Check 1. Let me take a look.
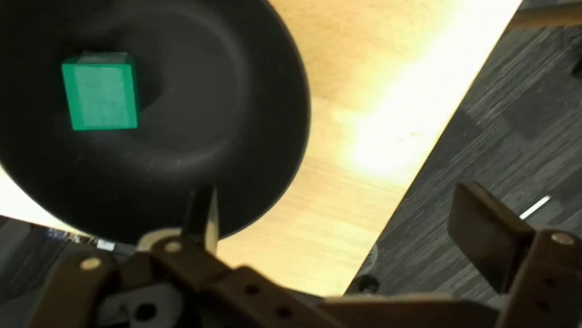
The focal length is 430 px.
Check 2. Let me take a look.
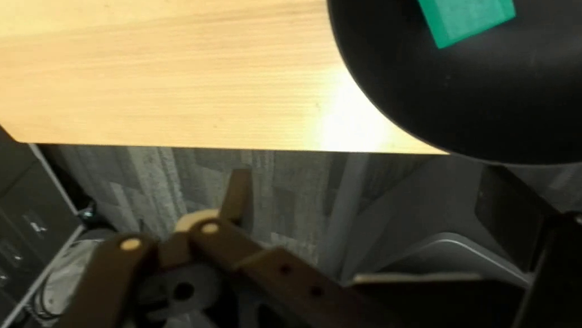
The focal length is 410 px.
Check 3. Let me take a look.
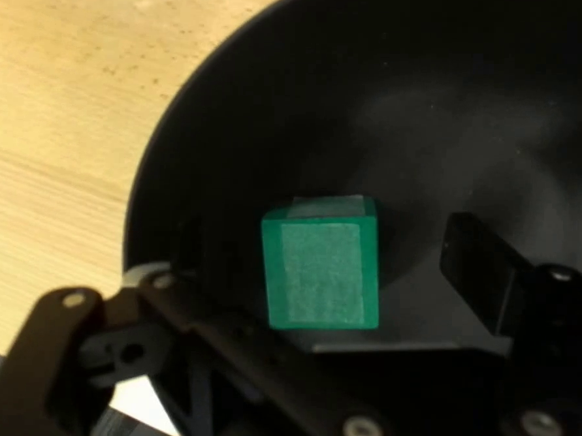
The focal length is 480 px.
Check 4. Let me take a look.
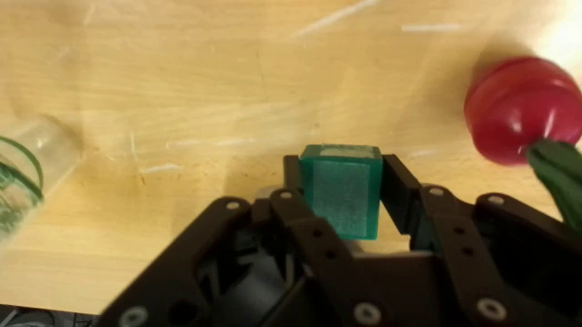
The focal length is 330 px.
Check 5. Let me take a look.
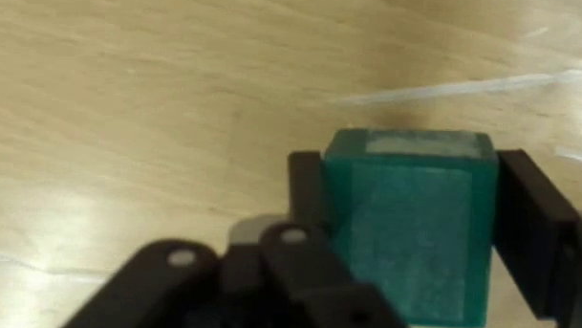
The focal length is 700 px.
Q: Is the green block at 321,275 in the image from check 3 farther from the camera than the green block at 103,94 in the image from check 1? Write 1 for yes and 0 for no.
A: 0
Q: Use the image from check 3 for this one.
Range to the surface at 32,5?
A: 7.8 inches
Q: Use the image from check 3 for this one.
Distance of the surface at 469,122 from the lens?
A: 6.4 inches
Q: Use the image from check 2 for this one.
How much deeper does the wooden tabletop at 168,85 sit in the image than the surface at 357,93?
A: 2.2 inches
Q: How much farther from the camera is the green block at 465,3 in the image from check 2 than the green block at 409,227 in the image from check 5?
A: 1.6 inches
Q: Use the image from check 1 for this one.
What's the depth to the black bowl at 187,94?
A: 11.1 inches
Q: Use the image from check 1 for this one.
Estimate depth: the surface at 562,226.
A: 60.5 inches
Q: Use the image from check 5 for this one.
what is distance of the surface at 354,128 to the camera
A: 7.6 inches
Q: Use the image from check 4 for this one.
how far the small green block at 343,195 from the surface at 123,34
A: 7.3 inches
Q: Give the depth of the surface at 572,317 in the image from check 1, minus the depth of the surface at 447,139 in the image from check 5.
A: -3.2 inches
